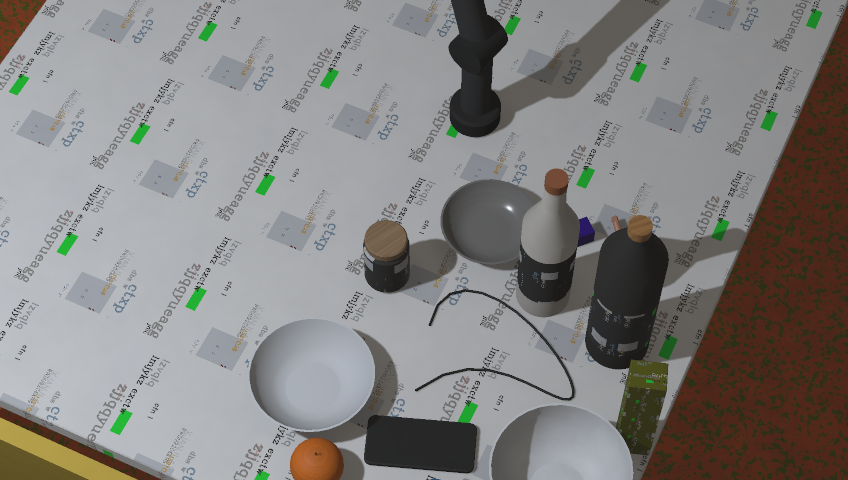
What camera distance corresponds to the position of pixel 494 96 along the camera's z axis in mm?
2627

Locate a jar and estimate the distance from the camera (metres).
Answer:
(386, 256), 2.411 metres

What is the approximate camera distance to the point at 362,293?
249.8cm

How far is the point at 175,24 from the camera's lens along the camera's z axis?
2737 millimetres

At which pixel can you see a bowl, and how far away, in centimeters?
[311, 374], 242.9 centimeters

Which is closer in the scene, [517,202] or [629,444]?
[629,444]

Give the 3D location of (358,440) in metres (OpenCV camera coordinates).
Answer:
(-0.088, 0.269, 2.384)

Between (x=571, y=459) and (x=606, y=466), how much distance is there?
0.050 meters

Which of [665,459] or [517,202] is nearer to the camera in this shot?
[517,202]

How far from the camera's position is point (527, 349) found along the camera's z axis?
245.4 cm

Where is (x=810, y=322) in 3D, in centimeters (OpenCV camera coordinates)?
(69.6, 14.9, 320.0)

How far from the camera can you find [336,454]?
2314 mm

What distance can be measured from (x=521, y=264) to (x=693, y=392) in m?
0.839

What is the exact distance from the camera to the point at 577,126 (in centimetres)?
264.2

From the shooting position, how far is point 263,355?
94.96 inches

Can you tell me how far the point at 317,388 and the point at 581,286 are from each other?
401 millimetres

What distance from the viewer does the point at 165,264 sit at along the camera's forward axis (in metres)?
2.521

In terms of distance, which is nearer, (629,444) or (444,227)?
(629,444)

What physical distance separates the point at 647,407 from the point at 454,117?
1.922 feet
